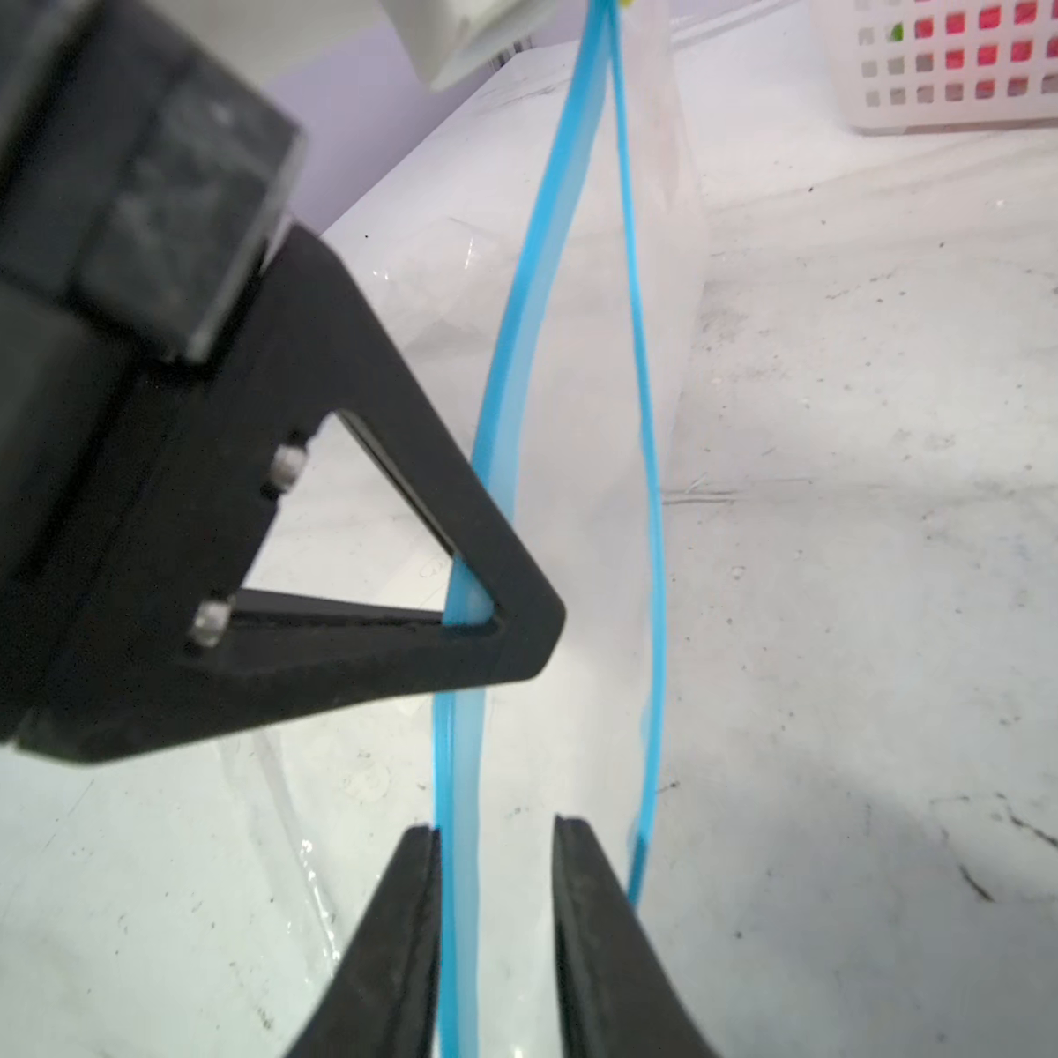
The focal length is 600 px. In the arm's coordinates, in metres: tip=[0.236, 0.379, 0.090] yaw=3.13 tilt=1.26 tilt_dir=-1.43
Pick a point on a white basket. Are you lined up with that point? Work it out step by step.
White basket: pixel (926, 60)
Spot straight below the gripper: (610, 938)
Offset right in the image ≈ 0.188 m
Offset up in the image ≈ 0.271 m
Image right, in the arm's axes = (cos(yaw), sin(yaw)) = (cos(3.13), sin(3.13)) = (-1.000, 0.012)
Image up, in the arm's axes = (-sin(yaw), cos(yaw)) = (-0.012, -1.000)
Move = offset right × image right + offset up × image up = 0.188 × (-1.000, 0.012) + 0.271 × (-0.012, -1.000) = (-0.191, -0.269) m
New position = tip + move = (0.236, 0.379) + (-0.191, -0.269) = (0.045, 0.110) m
Distance to move = √((-0.191)² + (-0.269)²) = 0.330 m
Lined up (within 0.02 m)? 0.330 ≥ 0.02, so no
